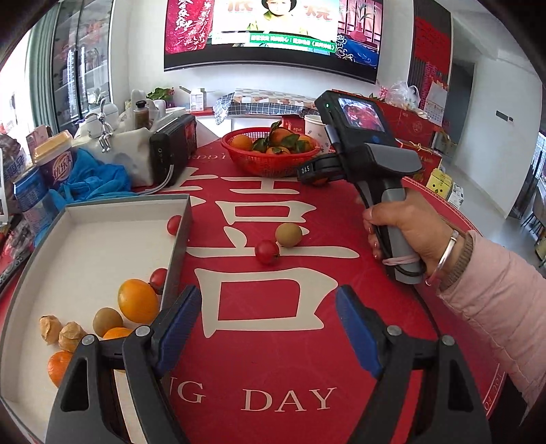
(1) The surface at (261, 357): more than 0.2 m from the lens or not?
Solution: No
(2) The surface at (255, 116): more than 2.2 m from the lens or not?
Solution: No
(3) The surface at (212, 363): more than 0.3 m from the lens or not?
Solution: No
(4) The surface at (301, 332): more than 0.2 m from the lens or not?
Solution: No
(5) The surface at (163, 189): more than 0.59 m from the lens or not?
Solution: No
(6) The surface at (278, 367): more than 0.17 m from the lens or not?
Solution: No
